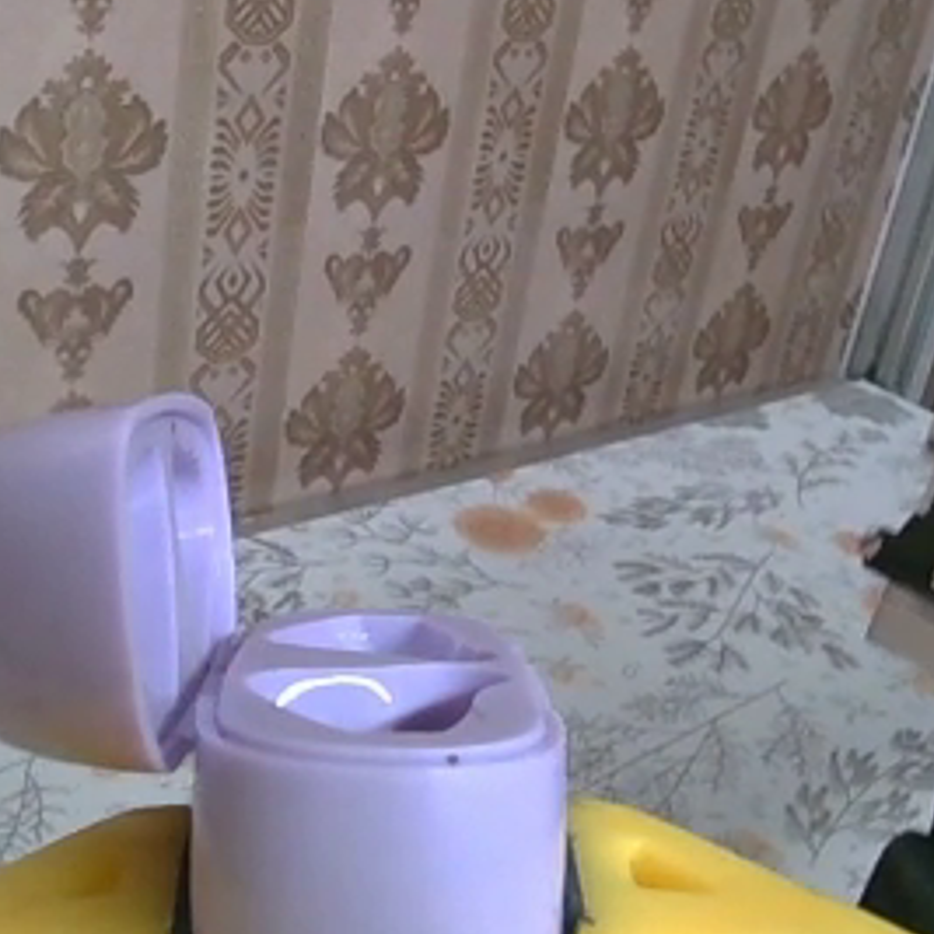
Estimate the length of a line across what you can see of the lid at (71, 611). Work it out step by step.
Real size ≈ 2.0 cm
Edges: (71, 414), (71, 760)
Apparent size = 760 - 414 = 346 px
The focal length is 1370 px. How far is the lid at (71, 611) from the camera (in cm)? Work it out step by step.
Depth = focal length × real size / apparent size = 1370 × 2.0 / 346 = 7.9 cm
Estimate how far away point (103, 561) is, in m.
0.074
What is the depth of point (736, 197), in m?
0.748
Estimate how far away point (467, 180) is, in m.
0.625
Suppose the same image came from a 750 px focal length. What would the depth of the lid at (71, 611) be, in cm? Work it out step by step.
Depth = focal length × real size / apparent size = 750 × 2.0 / 346 = 4.3 cm
